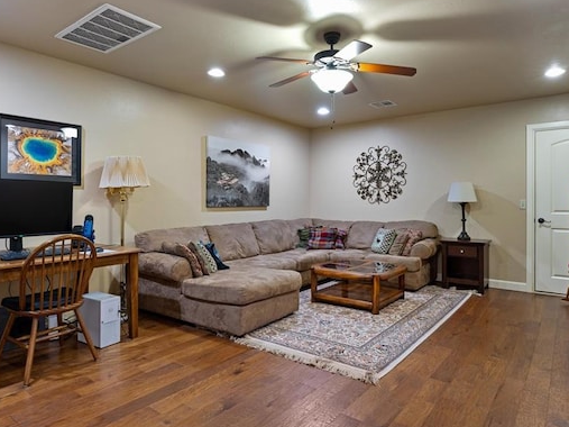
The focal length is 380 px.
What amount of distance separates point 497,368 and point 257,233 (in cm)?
334

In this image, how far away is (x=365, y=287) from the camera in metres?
4.62

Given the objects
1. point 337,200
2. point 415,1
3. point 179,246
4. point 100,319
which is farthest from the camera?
point 337,200

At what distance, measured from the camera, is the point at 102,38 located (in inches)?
118

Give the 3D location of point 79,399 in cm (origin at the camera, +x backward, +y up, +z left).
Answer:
(-221, -107, 118)

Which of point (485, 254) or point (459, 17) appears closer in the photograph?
point (459, 17)

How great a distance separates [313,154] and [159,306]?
4015mm

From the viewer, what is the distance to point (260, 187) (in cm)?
564

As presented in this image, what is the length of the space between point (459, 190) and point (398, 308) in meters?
2.00

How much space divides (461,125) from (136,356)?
4.87 metres

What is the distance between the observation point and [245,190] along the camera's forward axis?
5380 mm

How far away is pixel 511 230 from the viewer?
15.8 ft

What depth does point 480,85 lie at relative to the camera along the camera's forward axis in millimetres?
4128

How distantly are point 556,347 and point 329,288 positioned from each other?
7.61 ft

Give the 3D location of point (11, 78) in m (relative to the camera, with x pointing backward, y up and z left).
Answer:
(-3.17, 1.13, 2.28)

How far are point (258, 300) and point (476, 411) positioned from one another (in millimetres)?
1773

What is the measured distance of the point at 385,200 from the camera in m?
5.89

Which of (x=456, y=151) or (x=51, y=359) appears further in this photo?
(x=456, y=151)

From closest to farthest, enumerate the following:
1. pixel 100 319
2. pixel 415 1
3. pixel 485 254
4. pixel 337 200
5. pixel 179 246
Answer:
pixel 415 1 → pixel 100 319 → pixel 179 246 → pixel 485 254 → pixel 337 200

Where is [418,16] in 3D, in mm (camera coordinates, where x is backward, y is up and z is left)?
(-2565, 1365, -926)

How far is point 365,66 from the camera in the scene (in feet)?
9.36

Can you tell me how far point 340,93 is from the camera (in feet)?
14.6

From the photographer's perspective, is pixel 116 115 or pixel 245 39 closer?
pixel 245 39
